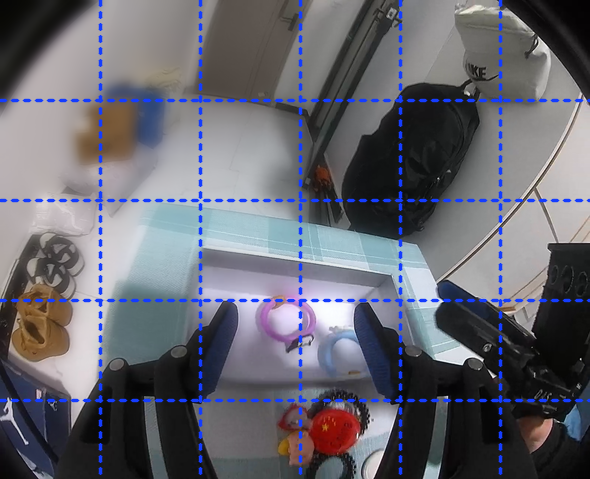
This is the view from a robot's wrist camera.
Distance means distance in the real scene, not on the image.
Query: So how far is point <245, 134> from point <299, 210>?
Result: 31.0 inches
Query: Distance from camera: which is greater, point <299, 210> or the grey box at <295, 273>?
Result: Point <299, 210>
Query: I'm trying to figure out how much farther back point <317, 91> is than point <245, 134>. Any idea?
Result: 20.1 inches
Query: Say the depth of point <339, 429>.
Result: 5.4 inches
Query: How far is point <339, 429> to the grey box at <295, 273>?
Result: 5.6 inches
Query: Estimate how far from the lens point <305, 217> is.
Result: 39.5 inches
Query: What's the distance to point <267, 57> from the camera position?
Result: 61.3 inches
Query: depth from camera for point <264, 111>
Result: 72.6 inches
